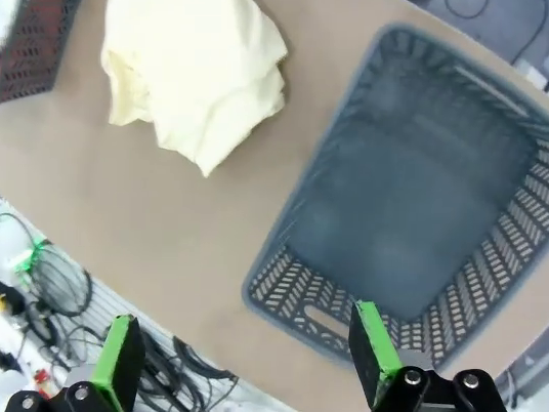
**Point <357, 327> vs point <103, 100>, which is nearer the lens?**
point <357, 327>

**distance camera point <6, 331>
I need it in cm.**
around 98.0cm

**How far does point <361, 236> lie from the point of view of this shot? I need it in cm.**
around 43.8cm

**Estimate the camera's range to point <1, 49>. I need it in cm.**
around 39.8cm

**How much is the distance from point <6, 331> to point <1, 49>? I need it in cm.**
around 101.5cm

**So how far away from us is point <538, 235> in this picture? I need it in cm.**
around 27.8cm

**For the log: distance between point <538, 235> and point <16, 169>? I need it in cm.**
around 82.2cm

